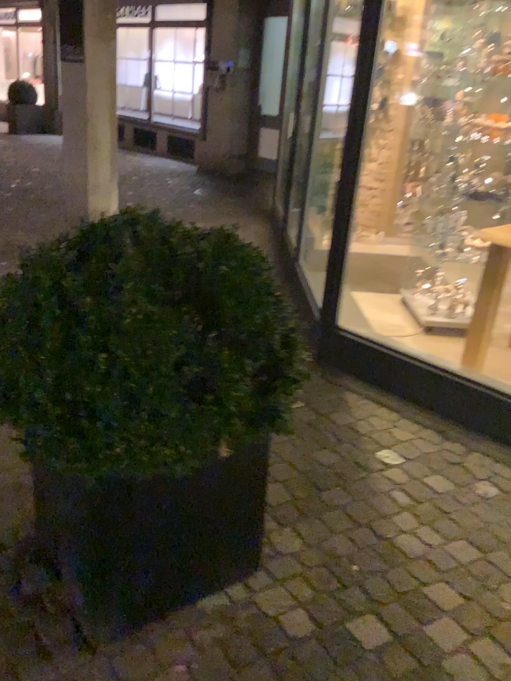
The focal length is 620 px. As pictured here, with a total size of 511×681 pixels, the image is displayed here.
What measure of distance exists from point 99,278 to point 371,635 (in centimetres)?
115

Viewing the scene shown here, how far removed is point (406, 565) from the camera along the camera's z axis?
191cm

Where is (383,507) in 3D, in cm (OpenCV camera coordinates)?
(44, 57, 216)

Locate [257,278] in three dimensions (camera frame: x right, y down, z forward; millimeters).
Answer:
(6, -150, 1507)

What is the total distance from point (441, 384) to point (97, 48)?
3.21 meters

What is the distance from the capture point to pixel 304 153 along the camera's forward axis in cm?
402

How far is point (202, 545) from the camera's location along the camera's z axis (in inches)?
66.4

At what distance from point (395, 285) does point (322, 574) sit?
3.03 m

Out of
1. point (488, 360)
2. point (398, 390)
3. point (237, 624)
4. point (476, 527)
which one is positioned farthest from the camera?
point (488, 360)

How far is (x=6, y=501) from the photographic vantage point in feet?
6.70

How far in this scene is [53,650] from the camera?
155cm

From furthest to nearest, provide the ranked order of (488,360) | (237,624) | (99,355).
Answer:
(488,360)
(237,624)
(99,355)

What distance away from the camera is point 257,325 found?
1.46 meters

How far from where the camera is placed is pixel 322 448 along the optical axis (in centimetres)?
248

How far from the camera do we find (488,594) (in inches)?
72.0

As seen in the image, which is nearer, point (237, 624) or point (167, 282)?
point (167, 282)

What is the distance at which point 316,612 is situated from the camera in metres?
1.71

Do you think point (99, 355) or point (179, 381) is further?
point (179, 381)

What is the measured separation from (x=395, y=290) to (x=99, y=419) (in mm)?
3496

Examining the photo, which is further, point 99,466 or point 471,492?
point 471,492

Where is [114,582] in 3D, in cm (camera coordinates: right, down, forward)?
(-35, 60, 156)

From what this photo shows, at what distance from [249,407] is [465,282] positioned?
299cm

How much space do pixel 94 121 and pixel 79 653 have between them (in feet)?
12.1
